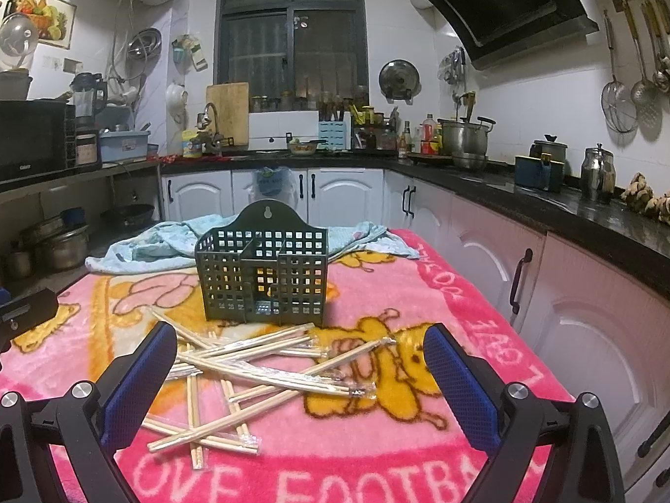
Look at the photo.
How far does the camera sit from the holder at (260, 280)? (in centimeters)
Roughly 41.9cm from the viewpoint.
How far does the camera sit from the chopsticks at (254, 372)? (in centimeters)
Roughly 30.2cm from the viewpoint.
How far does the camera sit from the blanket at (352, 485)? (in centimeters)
Roughly 17.8cm from the viewpoint.
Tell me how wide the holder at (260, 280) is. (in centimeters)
The holder at (260, 280): about 17.5cm.
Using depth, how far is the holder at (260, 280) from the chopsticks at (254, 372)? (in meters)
Straight line: 0.145m.
